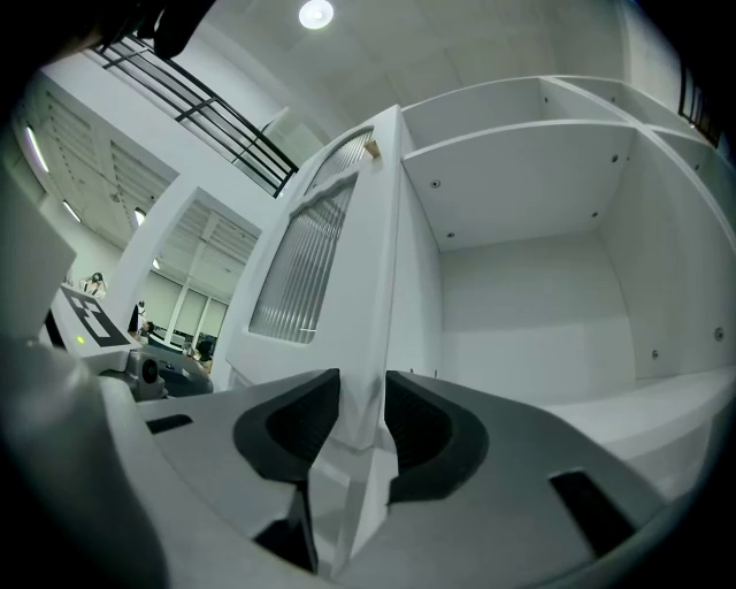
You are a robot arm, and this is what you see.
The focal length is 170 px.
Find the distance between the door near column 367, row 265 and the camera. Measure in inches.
5.4
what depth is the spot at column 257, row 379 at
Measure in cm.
15.4
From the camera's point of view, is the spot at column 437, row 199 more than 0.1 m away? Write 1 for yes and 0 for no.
1
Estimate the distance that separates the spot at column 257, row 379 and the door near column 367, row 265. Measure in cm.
16.3
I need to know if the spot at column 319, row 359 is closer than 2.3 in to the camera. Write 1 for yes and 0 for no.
0
